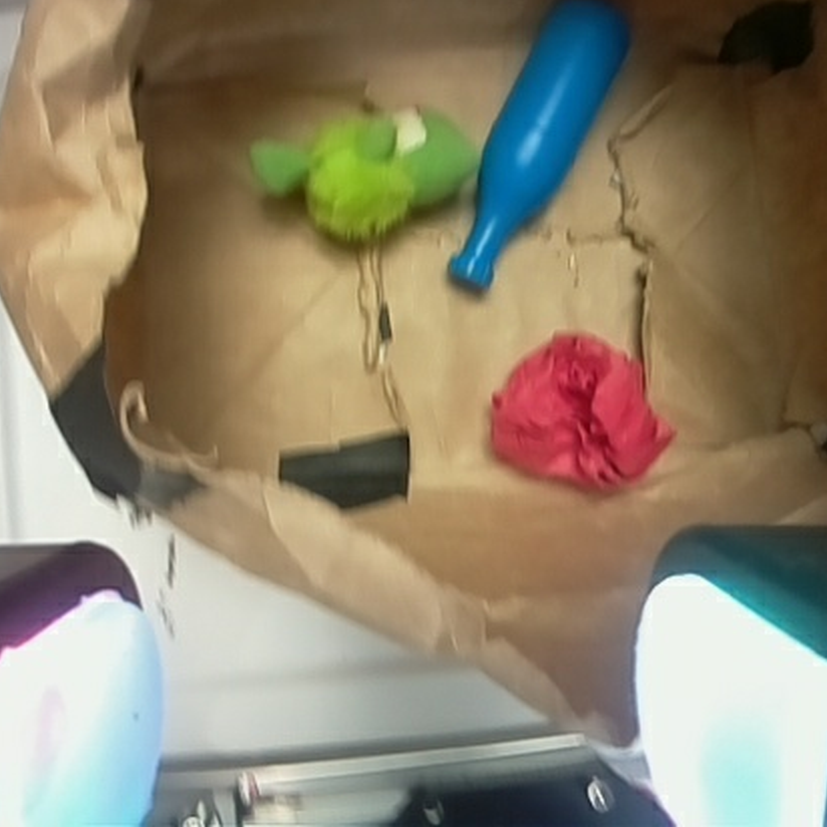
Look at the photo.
What's the physical length of the blue bottle at pixel <579, 53>?
1) 179mm
2) 117mm
3) 272mm
4) 77mm
2
The blue bottle at pixel <579, 53> less wide than 20mm?
1) No
2) Yes
1
Find which of the paper bag at pixel <753, 223> and the green plush toy at pixel <374, 169> lies farther from the camera.
1) the paper bag
2) the green plush toy
1
